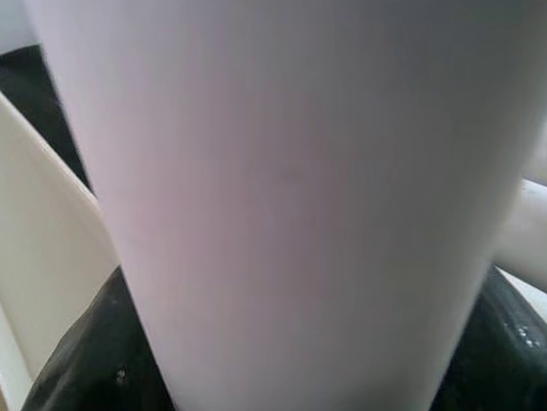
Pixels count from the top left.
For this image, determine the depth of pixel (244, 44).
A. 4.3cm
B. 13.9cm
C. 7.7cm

A. 4.3cm

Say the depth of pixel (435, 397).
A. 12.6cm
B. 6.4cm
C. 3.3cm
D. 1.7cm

B. 6.4cm

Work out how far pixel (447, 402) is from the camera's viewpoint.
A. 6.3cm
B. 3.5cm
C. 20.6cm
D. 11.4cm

A. 6.3cm

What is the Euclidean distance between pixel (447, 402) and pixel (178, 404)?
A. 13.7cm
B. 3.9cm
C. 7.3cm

B. 3.9cm

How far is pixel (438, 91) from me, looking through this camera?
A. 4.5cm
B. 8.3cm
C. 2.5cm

A. 4.5cm

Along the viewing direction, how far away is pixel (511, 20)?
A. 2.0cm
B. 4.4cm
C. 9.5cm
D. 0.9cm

B. 4.4cm

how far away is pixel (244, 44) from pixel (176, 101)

0.9cm

